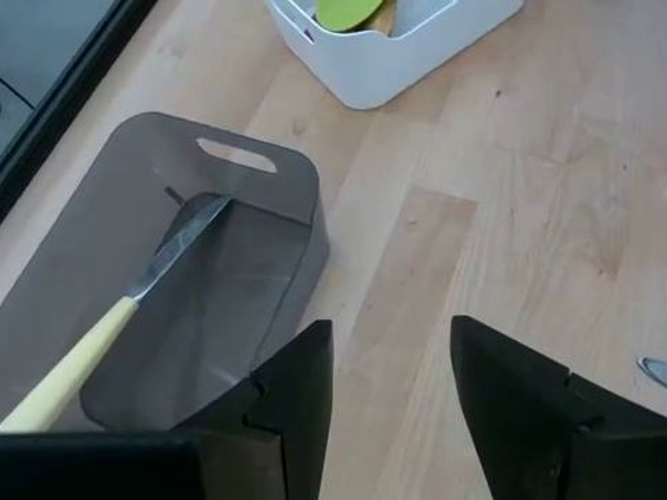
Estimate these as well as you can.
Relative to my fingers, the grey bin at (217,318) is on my left.
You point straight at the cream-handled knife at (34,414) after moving 6.3 inches left and 3.6 inches down.
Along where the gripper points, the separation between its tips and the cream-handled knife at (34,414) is 3.1 inches.
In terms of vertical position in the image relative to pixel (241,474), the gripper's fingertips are further up.
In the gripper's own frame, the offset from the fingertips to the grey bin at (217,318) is 3.8 inches left, 3.5 inches down and 6.8 inches forward.
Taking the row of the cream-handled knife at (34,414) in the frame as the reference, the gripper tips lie above it.
